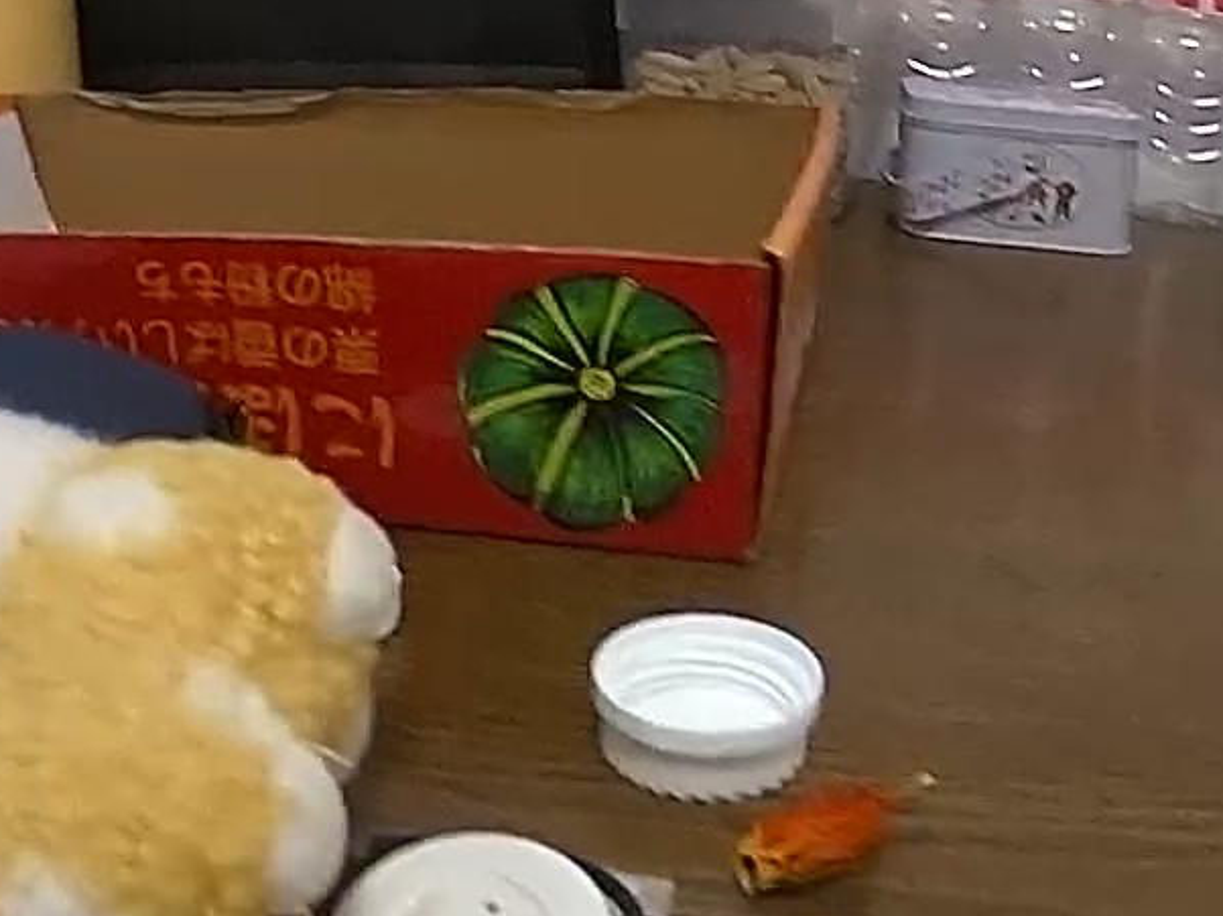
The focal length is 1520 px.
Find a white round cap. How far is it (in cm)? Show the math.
Location: (712, 705)
Opposite edges: (596, 706), (819, 706)
Span in the image = 819 - 596 = 223 px
Physical span ≈ 3.9 cm
Distance from the camera = focal length * physical span / span in the image = 1520 * 3.9 / 223 = 26.6 cm
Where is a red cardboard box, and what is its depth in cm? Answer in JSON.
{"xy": [508, 311], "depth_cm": 32.3}
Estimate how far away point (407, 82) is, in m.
0.670
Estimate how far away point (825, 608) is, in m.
0.320
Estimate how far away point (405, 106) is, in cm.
53.6
